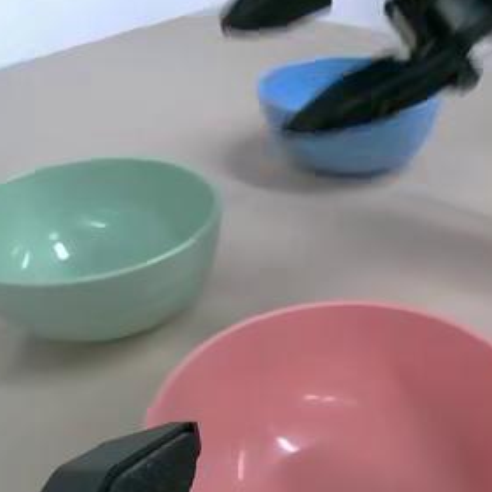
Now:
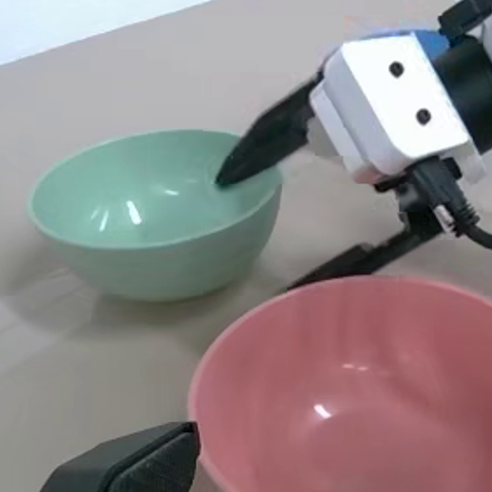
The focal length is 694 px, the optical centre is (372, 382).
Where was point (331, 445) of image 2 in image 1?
[300, 483]
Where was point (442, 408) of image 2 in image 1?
[412, 437]
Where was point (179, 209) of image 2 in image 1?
[109, 242]
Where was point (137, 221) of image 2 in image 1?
[64, 256]
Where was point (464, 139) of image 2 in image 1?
moved
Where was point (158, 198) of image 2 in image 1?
[85, 231]
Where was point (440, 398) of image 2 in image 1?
[409, 426]
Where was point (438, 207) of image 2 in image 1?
moved
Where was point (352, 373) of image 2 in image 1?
[317, 405]
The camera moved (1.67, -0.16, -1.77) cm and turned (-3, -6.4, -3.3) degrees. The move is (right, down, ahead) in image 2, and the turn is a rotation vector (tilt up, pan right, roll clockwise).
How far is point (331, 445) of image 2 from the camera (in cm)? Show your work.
Match in image 1: (300, 483)
Lens distortion: small
Corrected for the turn = (300, 483) rotated by (3, 6.4, 3.3) degrees = (373, 444)
Shift in x = 373 - 331 = 42 px
Pixels from centre = 373 - 372 = 1 px
Depth = (focal length * move right - pixels from centre * move ahead) / shift = (694 * 1.67 - 1 * (-1.77)) / 42 = (1158.98 - (-1.77)) / 42 = 1160.75 / 42 = 27.6 cm
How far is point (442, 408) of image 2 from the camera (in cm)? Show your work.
Match in image 1: (412, 437)
Lens distortion: small
Corrected for the turn = (412, 437) rotated by (3, 6.4, 3.3) degrees = (488, 405)
Shift in x = 488 - 442 = 46 px
Pixels from centre = 488 - 372 = 116 px
Depth = (focal length * move right - pixels from centre * move ahead) / shift = (694 * 1.67 - 116 * (-1.77)) / 46 = (1158.98 - (-205.32)) / 46 = 1364.3 / 46 = 29.7 cm
